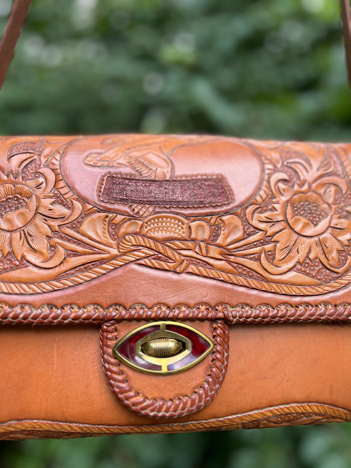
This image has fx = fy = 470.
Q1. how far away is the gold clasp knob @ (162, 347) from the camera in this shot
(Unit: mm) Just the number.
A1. 231

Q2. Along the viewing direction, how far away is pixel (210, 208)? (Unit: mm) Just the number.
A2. 248

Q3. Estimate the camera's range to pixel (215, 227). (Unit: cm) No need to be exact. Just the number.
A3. 25

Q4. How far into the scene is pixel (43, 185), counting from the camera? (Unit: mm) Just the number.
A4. 244

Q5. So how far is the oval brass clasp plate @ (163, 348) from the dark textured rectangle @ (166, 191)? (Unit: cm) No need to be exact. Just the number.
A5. 8

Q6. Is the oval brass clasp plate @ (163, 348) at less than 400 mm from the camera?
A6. Yes

